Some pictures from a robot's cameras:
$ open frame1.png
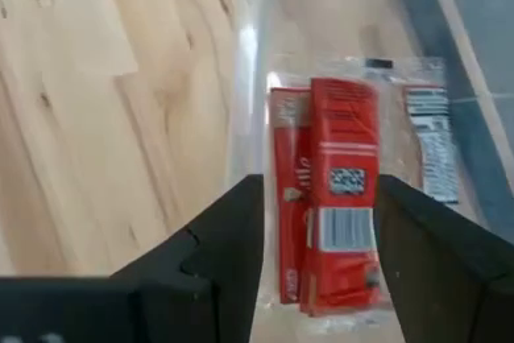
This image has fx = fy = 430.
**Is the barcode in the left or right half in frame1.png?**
right

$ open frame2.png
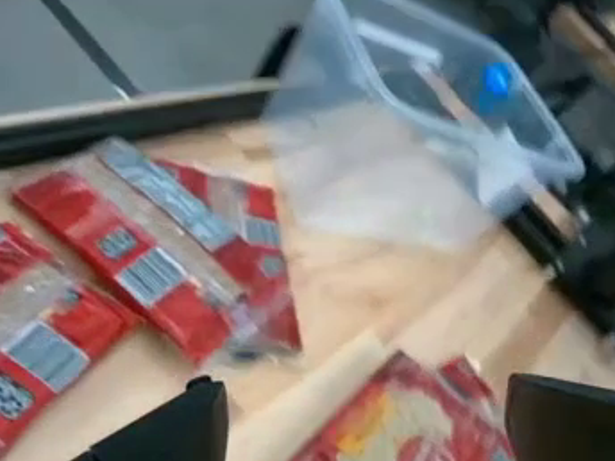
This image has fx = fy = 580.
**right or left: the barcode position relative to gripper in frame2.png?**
left

